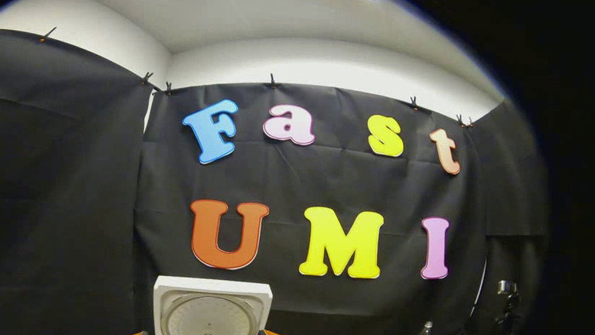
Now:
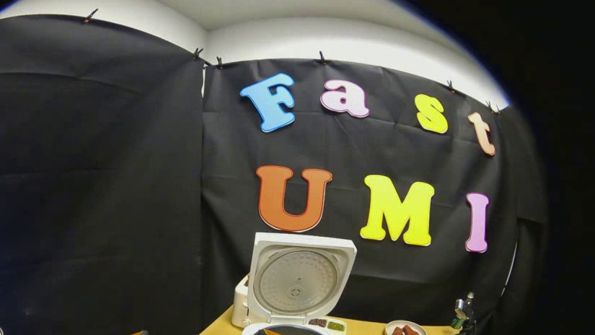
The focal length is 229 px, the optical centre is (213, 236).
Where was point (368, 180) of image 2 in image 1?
[308, 213]
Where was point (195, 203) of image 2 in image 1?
[128, 236]
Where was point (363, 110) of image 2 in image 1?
[308, 137]
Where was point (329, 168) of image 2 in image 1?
[266, 202]
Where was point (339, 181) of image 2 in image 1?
[277, 215]
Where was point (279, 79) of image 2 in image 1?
[223, 106]
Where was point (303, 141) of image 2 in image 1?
[241, 173]
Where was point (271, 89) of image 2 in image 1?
[214, 117]
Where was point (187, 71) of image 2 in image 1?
[132, 98]
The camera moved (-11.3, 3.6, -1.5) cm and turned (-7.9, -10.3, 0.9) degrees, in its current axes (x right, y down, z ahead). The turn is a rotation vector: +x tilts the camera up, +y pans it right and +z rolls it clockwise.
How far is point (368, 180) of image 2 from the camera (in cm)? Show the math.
Same point in image 1: (308, 213)
Lens distortion: too large to triangulate
Depth ~ 74.3 cm
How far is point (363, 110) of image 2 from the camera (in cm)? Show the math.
Same point in image 1: (308, 137)
Lens distortion: too large to triangulate
Depth ~ 68.0 cm
